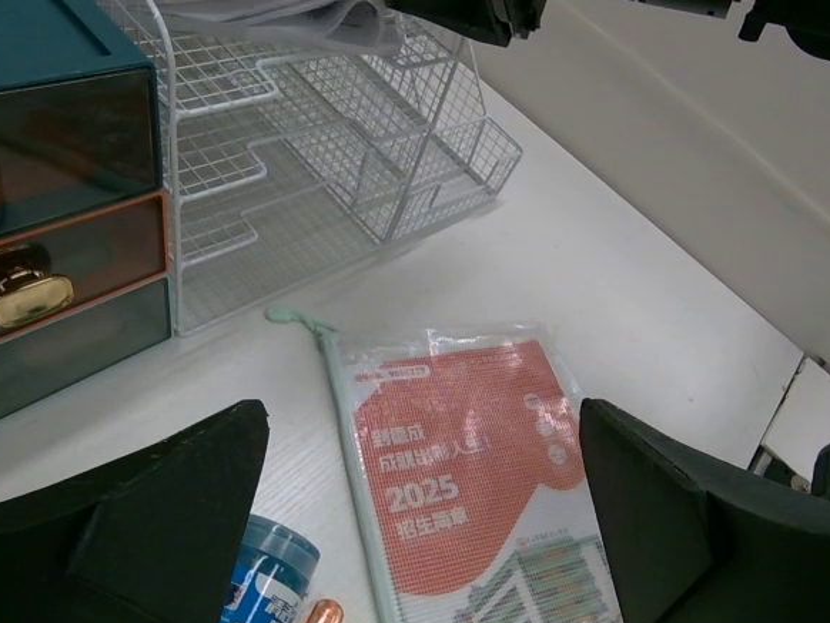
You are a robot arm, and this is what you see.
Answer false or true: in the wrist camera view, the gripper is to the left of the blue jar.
false
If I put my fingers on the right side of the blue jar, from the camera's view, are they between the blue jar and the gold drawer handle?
no
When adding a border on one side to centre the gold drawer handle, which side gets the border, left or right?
left
